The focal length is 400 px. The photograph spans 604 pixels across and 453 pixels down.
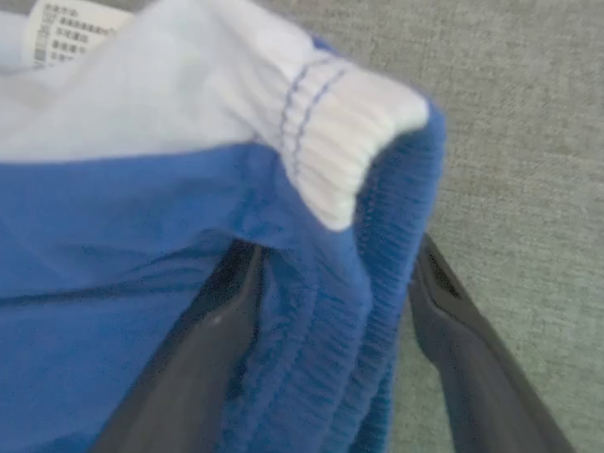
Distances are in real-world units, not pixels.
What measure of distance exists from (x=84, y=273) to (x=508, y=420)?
0.319 feet

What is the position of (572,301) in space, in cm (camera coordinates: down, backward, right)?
(1.7, -9.1, 6.2)

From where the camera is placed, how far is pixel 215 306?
8.2 cm

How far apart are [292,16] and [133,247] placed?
2.69 inches

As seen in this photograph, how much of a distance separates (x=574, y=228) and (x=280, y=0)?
0.286 feet

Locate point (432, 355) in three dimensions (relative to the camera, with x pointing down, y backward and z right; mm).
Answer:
(26, -82, 26)

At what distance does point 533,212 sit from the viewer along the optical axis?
0.090 m

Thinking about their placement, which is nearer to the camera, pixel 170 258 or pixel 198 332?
pixel 198 332

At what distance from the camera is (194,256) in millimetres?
103

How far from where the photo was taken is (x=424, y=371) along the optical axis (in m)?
0.099

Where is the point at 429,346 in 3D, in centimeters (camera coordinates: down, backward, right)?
(2.4, -8.3, 2.6)

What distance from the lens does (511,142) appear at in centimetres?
8.9

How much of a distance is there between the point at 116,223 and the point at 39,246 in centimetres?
2.1

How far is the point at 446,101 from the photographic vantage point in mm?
90

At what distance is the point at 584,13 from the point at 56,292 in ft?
0.464

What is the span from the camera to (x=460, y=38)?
0.292 ft

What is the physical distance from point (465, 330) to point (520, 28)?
68 mm

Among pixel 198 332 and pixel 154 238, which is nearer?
pixel 198 332

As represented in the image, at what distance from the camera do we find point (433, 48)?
9.0 centimetres

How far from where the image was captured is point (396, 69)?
9.2 cm
